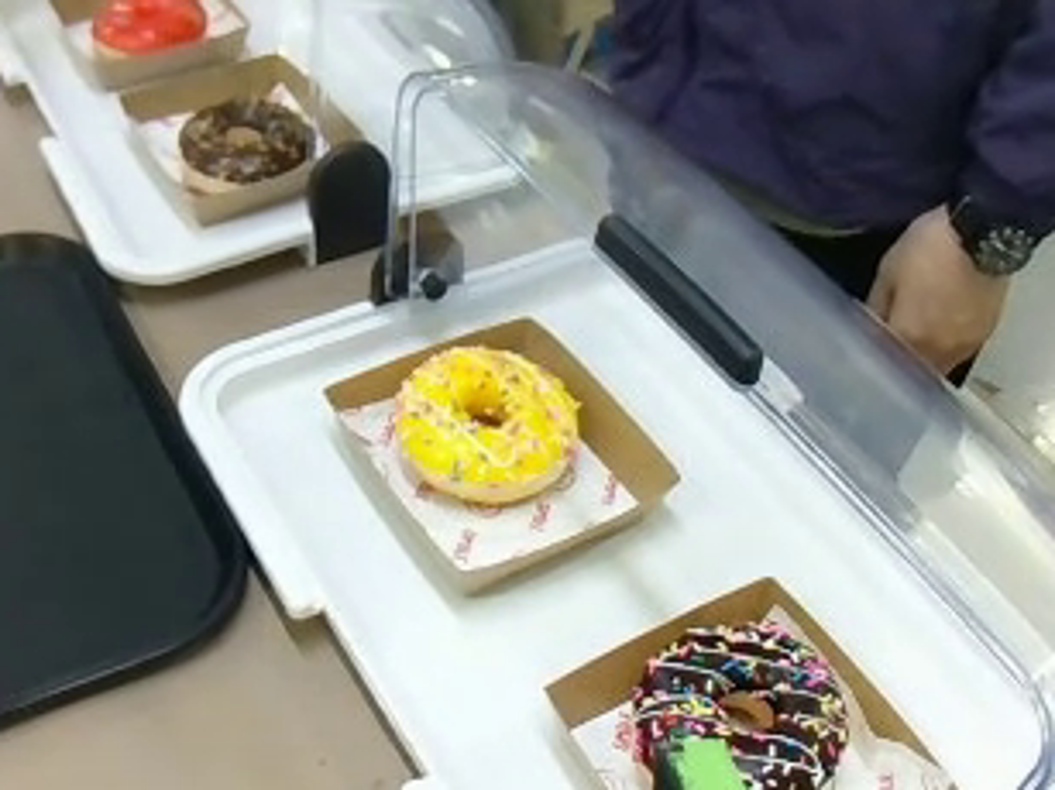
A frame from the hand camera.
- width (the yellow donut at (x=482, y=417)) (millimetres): 90
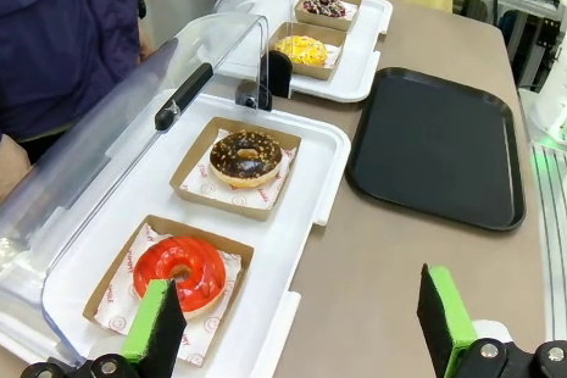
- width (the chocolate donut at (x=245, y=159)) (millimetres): 90
